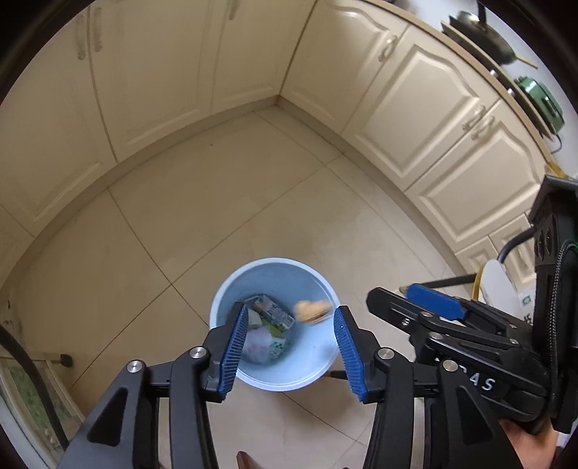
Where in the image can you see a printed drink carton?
[271, 312]

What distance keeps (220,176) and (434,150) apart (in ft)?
2.92

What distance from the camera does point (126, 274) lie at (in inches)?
22.44

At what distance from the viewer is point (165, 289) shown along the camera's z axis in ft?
1.96

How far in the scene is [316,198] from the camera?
2.933 ft

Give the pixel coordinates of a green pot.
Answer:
(542, 101)

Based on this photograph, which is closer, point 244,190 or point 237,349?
point 237,349

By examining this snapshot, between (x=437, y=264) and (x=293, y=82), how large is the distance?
1212 mm

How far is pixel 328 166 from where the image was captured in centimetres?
99.5

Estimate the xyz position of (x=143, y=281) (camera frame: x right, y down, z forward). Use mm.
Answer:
(-433, 89, 582)

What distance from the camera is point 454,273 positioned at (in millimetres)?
1015

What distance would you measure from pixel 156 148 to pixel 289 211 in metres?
0.59

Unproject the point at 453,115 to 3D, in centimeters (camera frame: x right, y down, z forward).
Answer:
(64.1, -53.4, 60.9)

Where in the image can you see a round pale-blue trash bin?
(318, 372)

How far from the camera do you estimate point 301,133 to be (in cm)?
104.6

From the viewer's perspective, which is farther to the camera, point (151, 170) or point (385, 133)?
point (385, 133)

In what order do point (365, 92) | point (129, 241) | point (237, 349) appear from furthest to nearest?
point (365, 92), point (129, 241), point (237, 349)

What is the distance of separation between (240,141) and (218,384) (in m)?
1.01

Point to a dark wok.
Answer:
(484, 36)

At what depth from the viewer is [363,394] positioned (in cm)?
6.1

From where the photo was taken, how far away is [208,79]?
25.02 inches
